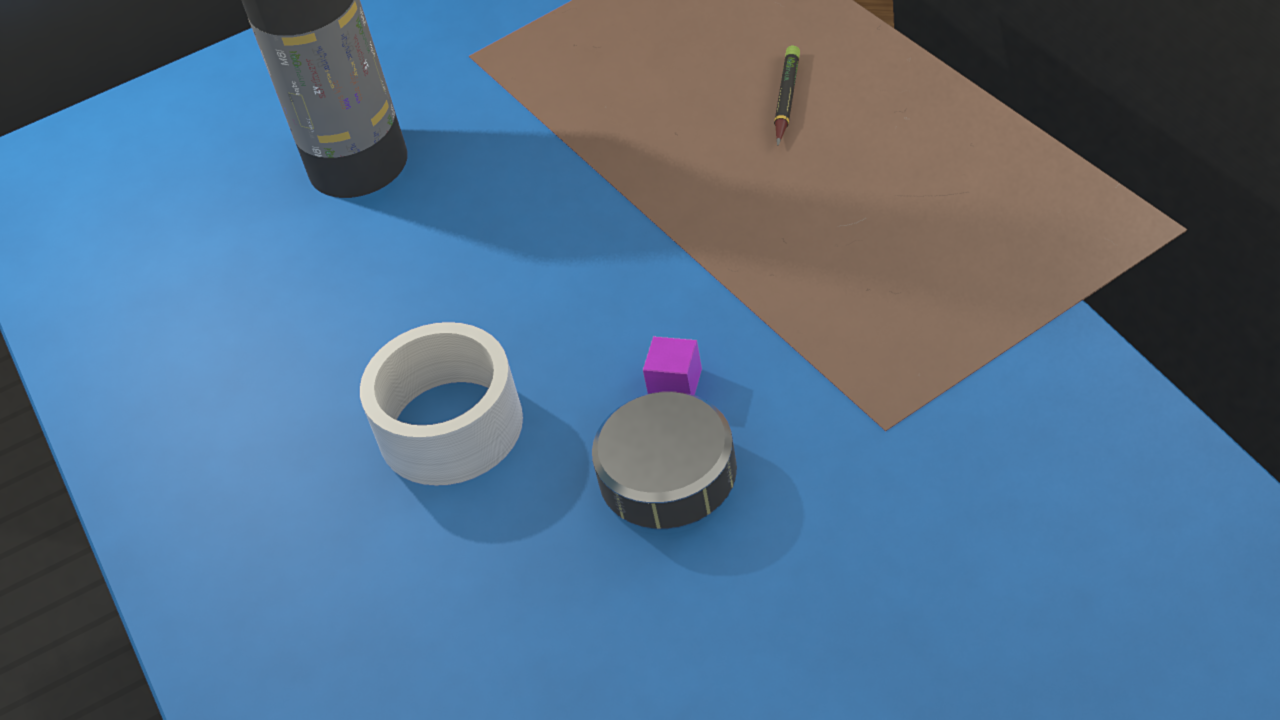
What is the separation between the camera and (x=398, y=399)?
3.800 ft

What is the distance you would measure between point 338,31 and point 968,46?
73.8cm

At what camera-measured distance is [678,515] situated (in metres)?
1.058

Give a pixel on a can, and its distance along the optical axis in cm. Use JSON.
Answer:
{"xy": [664, 460], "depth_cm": 106.2}

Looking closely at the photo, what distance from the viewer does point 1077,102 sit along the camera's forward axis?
1.595 meters

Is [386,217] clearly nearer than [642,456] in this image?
No

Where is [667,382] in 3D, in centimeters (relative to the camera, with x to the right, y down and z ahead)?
(1.7, 1.4, 112.5)

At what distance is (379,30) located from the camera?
1.442m

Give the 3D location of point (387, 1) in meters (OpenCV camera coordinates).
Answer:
(-0.207, -0.293, 1.467)

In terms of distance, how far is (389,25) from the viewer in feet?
4.739

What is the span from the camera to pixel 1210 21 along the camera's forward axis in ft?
4.481

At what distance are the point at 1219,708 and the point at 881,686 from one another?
177 millimetres

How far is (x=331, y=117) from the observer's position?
125.5 cm

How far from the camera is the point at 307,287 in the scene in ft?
4.118

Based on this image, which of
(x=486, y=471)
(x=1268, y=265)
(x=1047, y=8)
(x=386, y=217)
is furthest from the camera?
(x=1047, y=8)

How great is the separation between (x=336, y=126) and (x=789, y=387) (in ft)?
1.247

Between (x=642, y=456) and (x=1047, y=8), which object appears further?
(x=1047, y=8)

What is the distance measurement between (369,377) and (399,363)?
2.8cm
